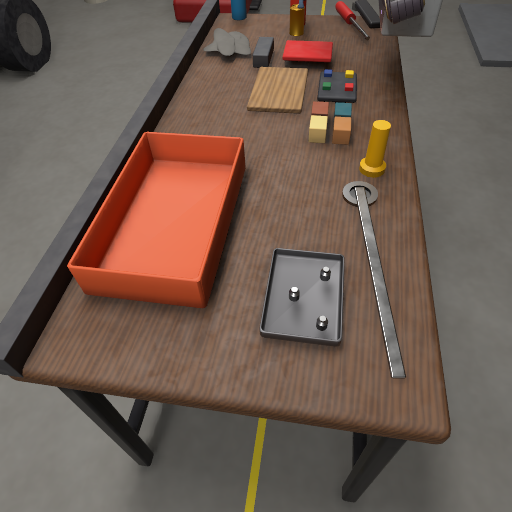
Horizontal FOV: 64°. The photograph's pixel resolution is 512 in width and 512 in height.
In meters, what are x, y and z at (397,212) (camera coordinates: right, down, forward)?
(0.355, -0.109, 1.024)

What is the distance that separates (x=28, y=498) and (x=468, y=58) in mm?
4045

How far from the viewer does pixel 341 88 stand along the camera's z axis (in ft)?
4.537

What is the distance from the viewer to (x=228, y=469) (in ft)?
4.805

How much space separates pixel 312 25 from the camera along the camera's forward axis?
1.772 metres

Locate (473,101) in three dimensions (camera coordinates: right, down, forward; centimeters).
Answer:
(156.9, -111.5, 294.6)

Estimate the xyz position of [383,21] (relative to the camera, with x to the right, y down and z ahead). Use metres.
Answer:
(0.390, -0.716, 1.247)

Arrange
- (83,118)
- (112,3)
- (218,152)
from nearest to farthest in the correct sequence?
(218,152), (83,118), (112,3)

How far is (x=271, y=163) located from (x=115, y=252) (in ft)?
1.639

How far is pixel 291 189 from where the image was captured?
1.095 metres

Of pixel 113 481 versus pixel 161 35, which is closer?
pixel 113 481

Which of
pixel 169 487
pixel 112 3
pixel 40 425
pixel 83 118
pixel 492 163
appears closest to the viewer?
pixel 169 487

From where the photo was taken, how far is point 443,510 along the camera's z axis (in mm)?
1360

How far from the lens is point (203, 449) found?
1.511 metres

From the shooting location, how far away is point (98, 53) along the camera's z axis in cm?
369.8

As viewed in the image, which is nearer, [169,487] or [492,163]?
[169,487]

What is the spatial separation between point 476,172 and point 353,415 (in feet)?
7.293

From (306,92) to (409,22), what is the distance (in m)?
0.368

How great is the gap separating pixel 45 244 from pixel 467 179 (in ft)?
7.961

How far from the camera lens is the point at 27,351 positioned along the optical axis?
80.2 centimetres

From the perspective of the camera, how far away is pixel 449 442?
4.899 ft

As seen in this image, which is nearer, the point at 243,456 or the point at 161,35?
the point at 243,456

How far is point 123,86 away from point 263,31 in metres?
1.933
